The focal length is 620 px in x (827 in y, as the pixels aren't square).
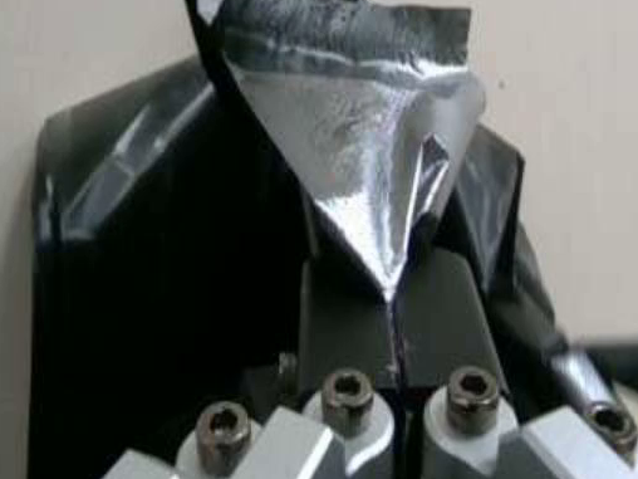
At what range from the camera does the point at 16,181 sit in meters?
0.280

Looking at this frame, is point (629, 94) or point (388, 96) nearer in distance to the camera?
point (388, 96)

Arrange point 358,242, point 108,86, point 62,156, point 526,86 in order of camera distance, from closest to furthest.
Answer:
1. point 358,242
2. point 62,156
3. point 108,86
4. point 526,86

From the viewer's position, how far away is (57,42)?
28.9 cm

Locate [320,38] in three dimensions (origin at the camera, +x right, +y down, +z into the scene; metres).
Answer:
(0.000, -0.036, 0.148)

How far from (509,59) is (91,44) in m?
0.284

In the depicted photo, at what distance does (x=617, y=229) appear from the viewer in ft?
1.648

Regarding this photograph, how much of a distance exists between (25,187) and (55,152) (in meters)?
0.040

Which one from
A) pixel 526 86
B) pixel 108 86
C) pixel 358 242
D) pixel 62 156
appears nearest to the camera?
pixel 358 242

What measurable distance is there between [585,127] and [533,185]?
0.227 ft

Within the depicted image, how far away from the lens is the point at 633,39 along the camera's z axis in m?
0.509

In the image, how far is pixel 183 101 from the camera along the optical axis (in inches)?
10.70

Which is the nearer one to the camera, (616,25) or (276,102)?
(276,102)

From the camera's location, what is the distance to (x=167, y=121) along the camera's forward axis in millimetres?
267

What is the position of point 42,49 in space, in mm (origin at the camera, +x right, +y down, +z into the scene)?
(-130, -67, 286)

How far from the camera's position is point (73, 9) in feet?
0.958

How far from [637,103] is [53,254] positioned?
0.470 metres

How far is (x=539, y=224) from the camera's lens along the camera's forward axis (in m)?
0.456

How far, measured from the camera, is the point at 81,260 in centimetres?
23.7

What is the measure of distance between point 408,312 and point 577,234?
0.393 metres

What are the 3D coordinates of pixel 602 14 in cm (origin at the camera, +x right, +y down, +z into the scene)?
(22.5, -13.4, 48.7)

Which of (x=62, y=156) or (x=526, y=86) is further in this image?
(x=526, y=86)
